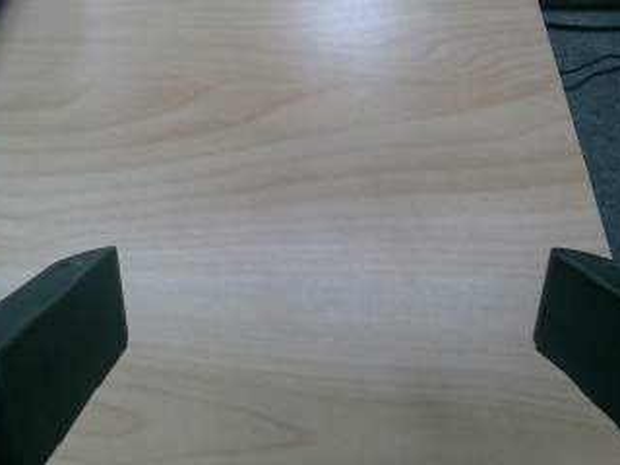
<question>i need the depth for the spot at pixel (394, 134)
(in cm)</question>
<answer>17 centimetres</answer>
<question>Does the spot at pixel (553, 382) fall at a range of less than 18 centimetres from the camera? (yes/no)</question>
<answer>Yes</answer>
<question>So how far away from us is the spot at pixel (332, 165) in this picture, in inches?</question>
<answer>6 inches</answer>
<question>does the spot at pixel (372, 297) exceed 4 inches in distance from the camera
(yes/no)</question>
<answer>Yes</answer>
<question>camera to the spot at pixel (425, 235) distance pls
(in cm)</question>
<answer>15 centimetres</answer>
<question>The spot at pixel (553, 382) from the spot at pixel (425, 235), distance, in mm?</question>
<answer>59 millimetres</answer>
